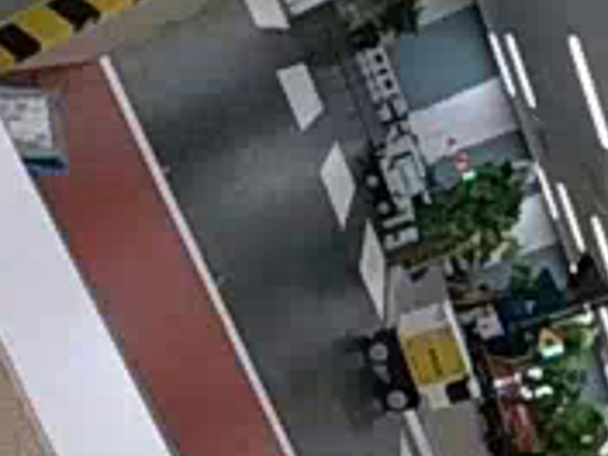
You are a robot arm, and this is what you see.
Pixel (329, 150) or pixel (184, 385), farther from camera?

Pixel (329, 150)

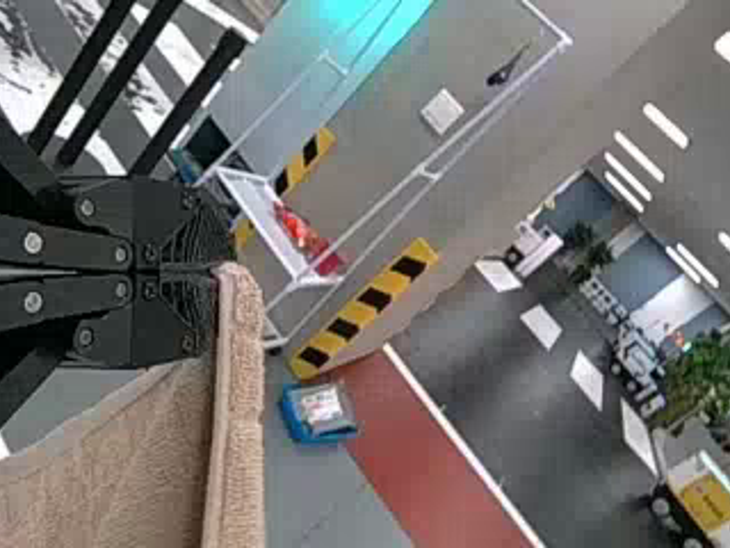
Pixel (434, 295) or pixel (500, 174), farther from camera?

Pixel (434, 295)

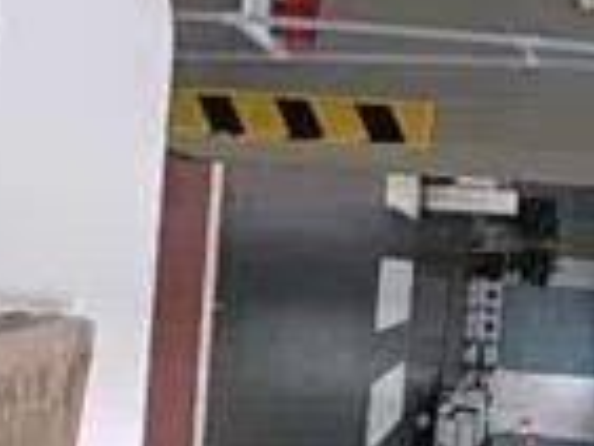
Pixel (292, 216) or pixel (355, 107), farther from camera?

Pixel (292, 216)

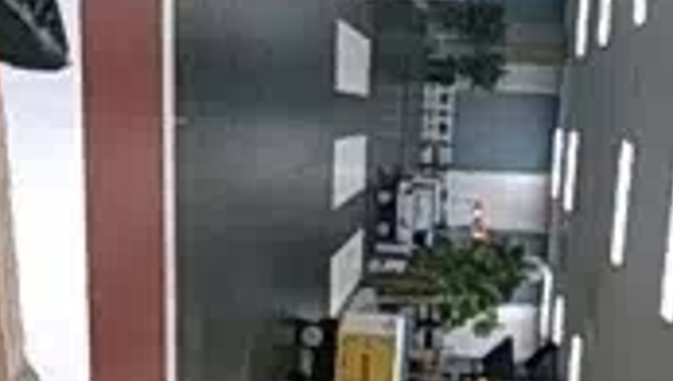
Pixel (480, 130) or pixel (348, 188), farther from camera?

Pixel (480, 130)

